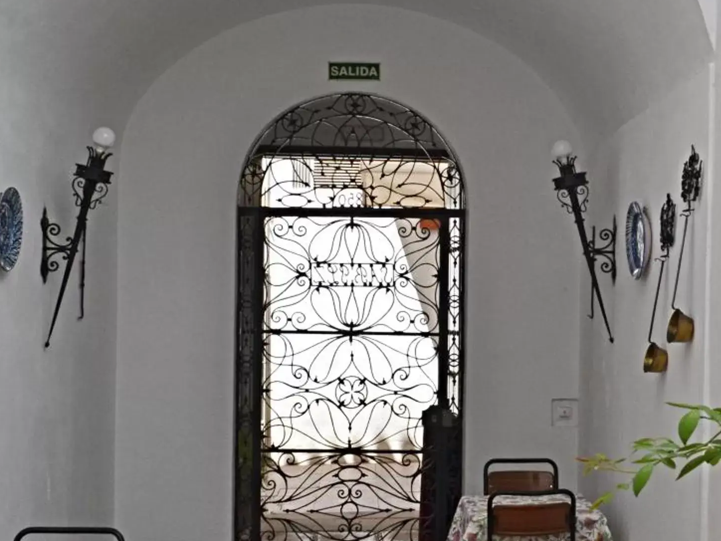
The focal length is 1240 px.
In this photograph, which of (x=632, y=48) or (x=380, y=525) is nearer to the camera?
(x=632, y=48)

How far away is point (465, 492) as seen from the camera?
723 centimetres

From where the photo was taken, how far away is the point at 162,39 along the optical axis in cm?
666

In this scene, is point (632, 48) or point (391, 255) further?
point (391, 255)

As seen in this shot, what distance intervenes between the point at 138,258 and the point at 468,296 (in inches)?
75.4

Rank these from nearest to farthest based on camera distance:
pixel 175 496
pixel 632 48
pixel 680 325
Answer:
pixel 680 325 < pixel 632 48 < pixel 175 496

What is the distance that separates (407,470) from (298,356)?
0.93 meters

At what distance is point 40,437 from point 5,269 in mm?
946

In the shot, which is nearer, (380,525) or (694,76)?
(694,76)

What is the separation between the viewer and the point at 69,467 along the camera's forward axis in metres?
6.05

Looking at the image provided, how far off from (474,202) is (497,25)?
3.49 feet

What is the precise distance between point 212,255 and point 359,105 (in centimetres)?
122

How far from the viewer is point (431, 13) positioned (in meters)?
7.14

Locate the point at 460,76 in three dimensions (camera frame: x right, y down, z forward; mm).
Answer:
(584, -1136, 7240)

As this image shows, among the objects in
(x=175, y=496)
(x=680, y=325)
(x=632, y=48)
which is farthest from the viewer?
(x=175, y=496)

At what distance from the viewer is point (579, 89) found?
6493 millimetres

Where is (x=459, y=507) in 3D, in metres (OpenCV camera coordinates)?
(0.47, 1.14, 5.96)

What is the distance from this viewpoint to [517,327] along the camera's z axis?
7.24 meters

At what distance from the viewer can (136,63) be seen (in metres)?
6.68

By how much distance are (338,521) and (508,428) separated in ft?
3.74

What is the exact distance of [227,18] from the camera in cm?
695

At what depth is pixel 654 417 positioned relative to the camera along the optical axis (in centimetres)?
482

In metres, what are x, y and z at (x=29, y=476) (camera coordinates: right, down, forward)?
(-1.36, 0.85, 5.30)
